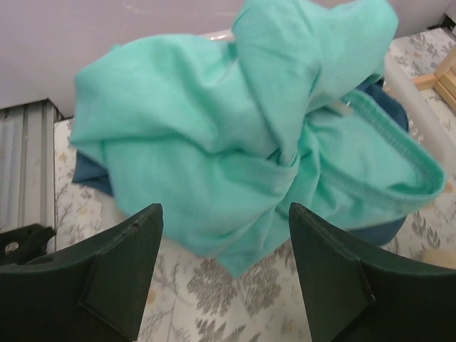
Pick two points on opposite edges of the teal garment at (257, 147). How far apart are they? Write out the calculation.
True size ≈ 17.0 cm
Edges: (219, 41), (289, 233)
Apparent size = √((289 − 219)² + (233 − 41)²) = 204 px
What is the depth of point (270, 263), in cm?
33.1
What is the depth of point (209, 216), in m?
0.193
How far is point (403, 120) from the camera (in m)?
0.249
